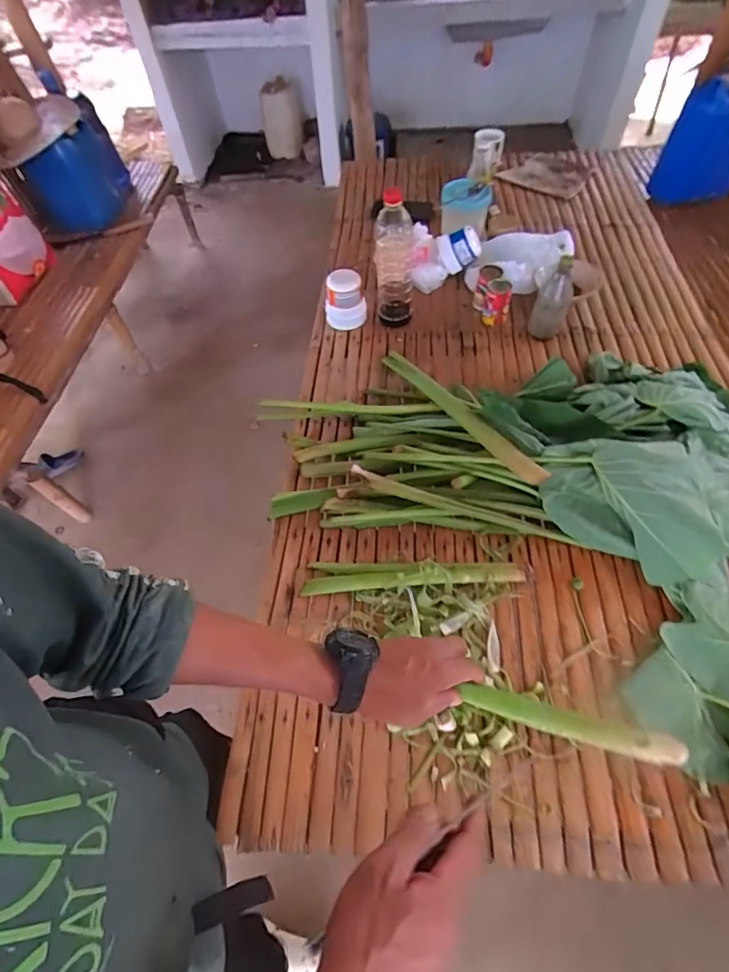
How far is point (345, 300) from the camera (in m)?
0.995
